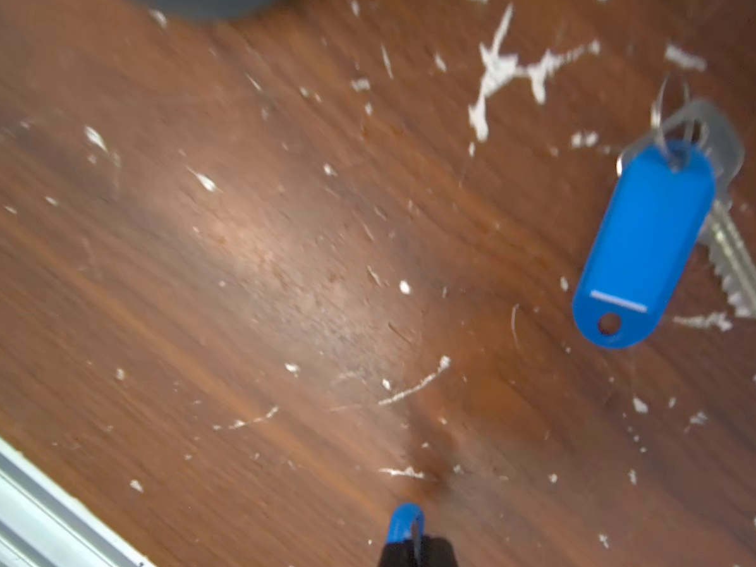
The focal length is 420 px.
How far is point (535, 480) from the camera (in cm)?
13.3
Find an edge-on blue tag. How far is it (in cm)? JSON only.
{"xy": [660, 206], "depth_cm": 10.5}
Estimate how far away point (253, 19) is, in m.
0.115
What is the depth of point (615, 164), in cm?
11.1
